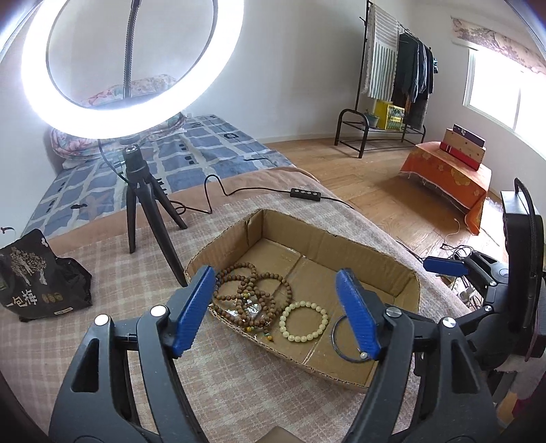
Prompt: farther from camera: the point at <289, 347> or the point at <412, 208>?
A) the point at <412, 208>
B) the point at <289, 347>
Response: A

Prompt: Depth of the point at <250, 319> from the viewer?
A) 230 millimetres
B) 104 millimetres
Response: A

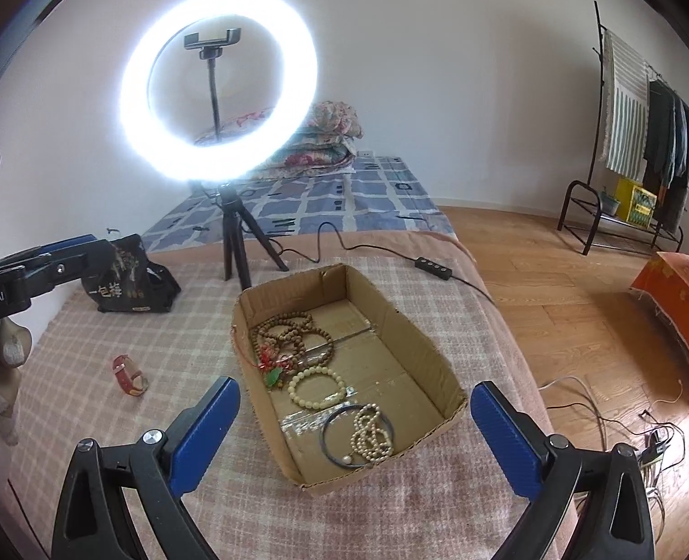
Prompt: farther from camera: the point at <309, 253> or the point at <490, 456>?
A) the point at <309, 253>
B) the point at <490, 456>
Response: A

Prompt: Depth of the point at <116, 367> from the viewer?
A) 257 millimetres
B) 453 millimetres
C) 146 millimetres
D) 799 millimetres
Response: A

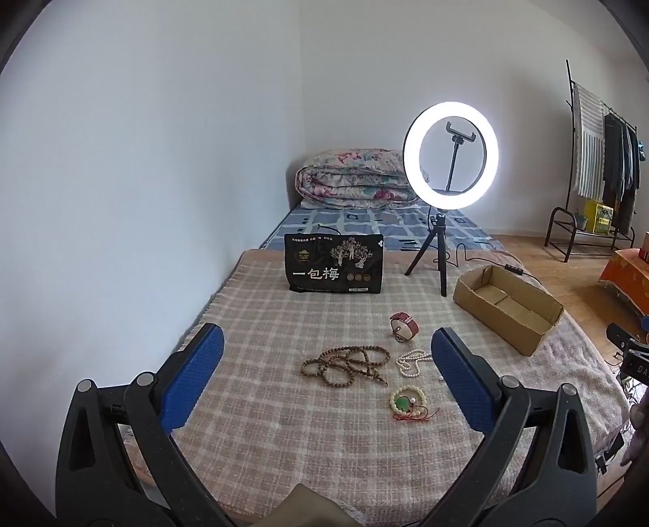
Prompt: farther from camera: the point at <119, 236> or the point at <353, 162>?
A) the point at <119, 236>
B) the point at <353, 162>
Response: B

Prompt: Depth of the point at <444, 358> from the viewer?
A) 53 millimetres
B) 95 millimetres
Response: B

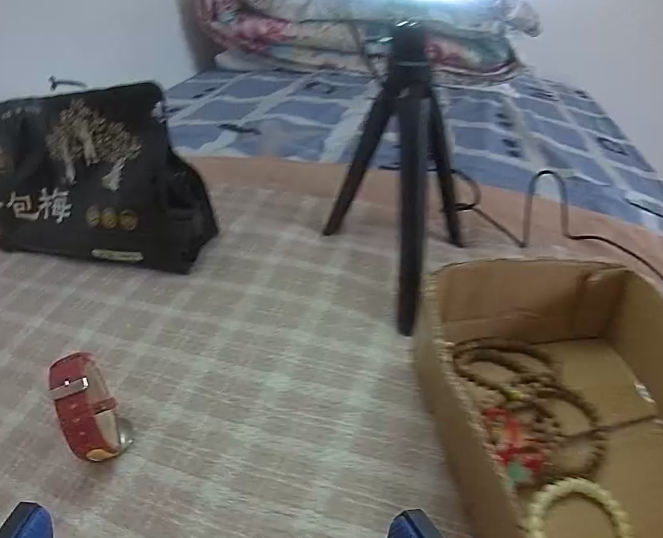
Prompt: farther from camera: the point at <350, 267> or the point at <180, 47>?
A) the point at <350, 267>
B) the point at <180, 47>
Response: B

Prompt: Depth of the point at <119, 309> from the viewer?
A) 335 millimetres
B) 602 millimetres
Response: A

